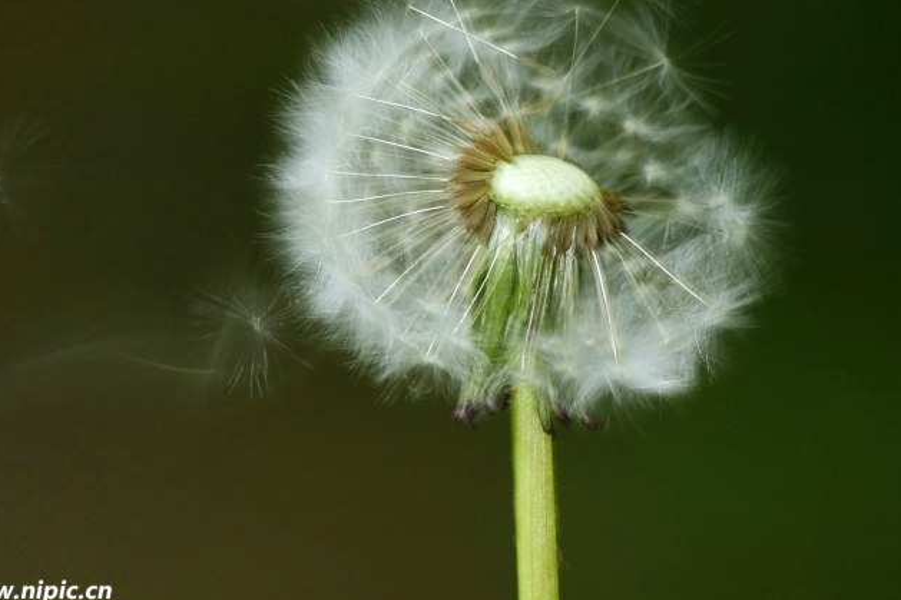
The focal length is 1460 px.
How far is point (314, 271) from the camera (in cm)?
14.3
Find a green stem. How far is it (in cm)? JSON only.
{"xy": [533, 504], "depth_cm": 13.0}
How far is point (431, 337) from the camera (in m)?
0.139
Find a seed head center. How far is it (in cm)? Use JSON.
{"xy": [543, 186], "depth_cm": 13.3}
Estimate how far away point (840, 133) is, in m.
0.186
